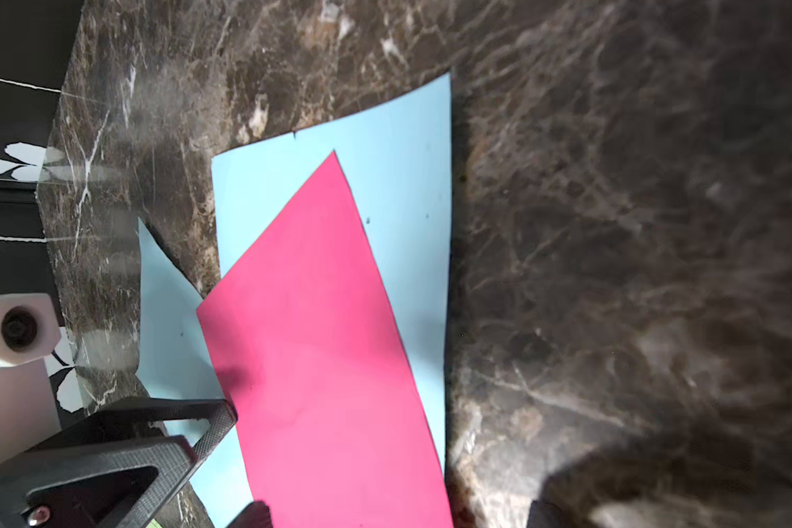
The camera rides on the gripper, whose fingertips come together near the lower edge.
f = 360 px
To be in line with the blue sheet near (389, 142), the fingertips should slide 0.3 centimetres left.
To center on the pink sheet near (297, 319), the arm must translate left.
Relative to the camera, the pink sheet near (297, 319) sits at a depth of 15.4 centimetres.
